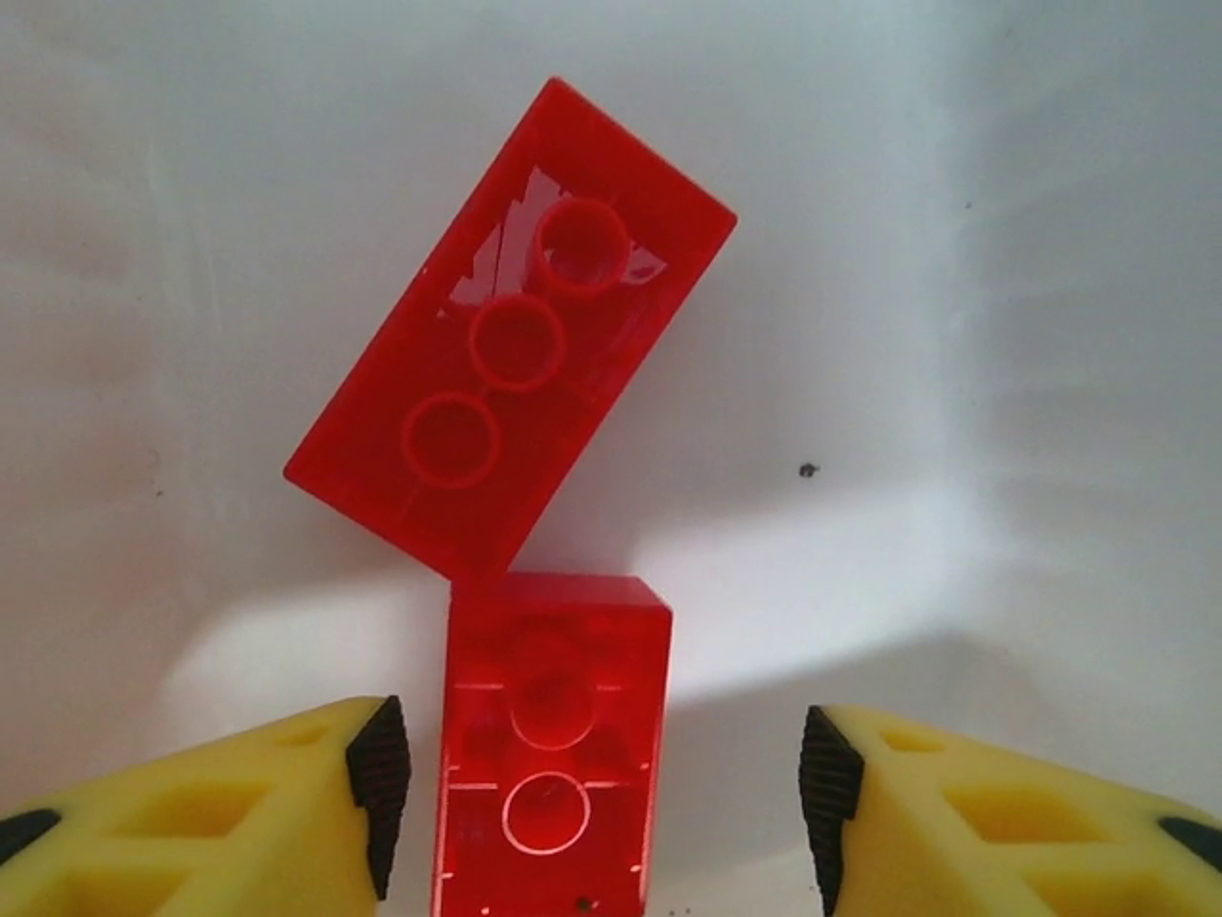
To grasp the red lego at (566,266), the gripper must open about 3.0 cm.
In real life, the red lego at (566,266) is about 6.2 cm long.
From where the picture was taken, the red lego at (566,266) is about 9.9 cm away.
